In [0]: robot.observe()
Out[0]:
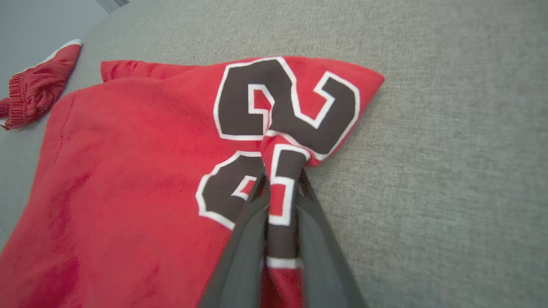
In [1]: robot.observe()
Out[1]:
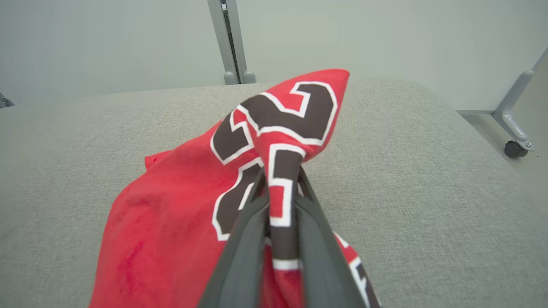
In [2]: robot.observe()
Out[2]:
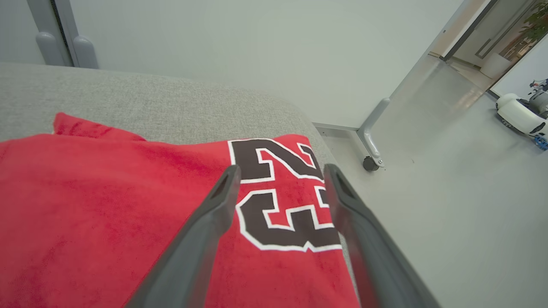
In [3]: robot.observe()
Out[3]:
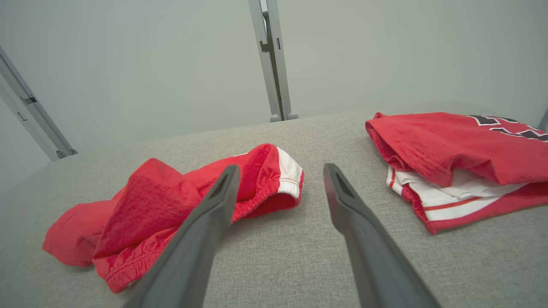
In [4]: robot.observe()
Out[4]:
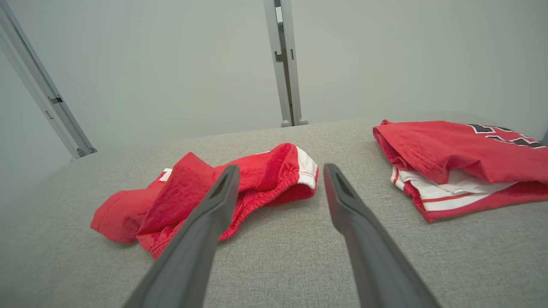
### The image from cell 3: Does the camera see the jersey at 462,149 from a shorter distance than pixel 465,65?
Yes.

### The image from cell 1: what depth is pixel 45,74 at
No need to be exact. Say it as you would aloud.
Seventy-six centimetres.

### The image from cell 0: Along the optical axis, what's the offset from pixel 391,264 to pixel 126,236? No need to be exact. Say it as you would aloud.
Two centimetres.

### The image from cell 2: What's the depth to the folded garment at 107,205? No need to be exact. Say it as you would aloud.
Eleven centimetres.

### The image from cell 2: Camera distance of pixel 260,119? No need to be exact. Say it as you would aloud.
Twenty-seven centimetres.

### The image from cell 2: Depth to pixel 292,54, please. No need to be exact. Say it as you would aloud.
Sixty-three centimetres.

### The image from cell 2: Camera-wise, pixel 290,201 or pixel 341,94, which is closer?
Pixel 290,201.

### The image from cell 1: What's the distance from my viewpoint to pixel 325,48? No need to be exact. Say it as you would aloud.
Sixty-eight centimetres.

